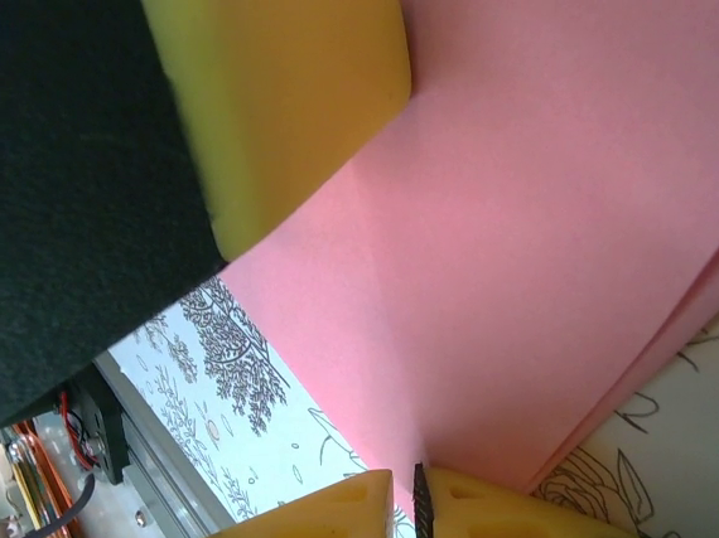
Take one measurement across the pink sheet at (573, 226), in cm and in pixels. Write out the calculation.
Physical size ~ 4.3 cm
Edge pixels: (409, 107), (678, 303)
Size in pixels = sqrt((678 - 409)**2 + (303 - 107)**2) = 333 px
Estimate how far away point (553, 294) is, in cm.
6.3
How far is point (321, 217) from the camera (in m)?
0.093
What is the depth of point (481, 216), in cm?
6.7
